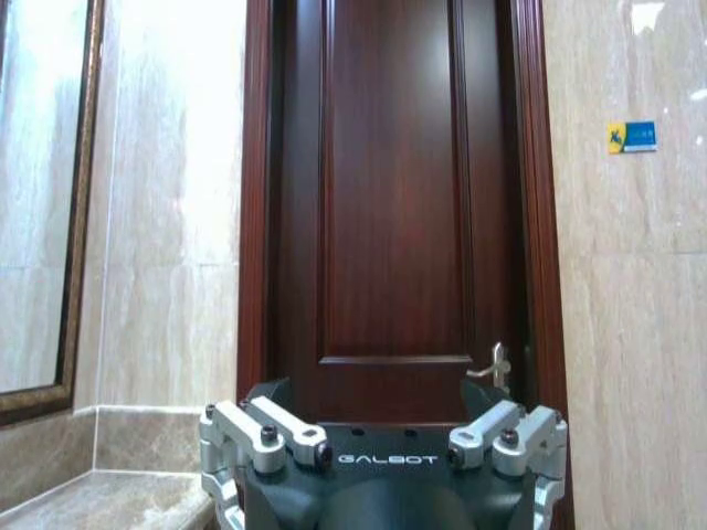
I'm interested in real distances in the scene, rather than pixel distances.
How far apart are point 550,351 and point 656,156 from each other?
0.483m

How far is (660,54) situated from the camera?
37.44 inches

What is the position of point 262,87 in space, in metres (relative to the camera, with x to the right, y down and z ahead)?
(-0.269, -0.384, 1.002)

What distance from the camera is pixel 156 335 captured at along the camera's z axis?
972mm

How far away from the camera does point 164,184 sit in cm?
99.9

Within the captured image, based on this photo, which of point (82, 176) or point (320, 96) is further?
point (320, 96)

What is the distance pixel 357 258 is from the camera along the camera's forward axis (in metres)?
1.043

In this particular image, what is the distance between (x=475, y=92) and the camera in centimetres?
107.3

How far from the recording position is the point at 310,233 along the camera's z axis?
1053 millimetres

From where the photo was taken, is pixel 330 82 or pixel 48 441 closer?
pixel 48 441

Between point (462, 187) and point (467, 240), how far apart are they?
0.119 m

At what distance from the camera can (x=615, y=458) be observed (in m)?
0.856

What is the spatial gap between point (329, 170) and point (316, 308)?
311mm

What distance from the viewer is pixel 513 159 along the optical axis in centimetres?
100.5

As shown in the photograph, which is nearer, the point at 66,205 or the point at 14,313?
the point at 14,313

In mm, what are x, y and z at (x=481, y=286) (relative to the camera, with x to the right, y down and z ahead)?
(347, 35, 1012)

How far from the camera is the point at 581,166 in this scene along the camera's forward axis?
933 mm

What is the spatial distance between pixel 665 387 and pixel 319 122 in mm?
1049

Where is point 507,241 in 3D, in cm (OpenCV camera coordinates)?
(42.6, -6.2, 101.9)

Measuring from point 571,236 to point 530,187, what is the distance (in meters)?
0.140

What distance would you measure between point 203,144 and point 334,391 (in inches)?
25.44

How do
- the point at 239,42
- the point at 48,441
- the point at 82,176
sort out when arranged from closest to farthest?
1. the point at 48,441
2. the point at 82,176
3. the point at 239,42

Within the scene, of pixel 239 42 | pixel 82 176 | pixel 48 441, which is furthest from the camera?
pixel 239 42
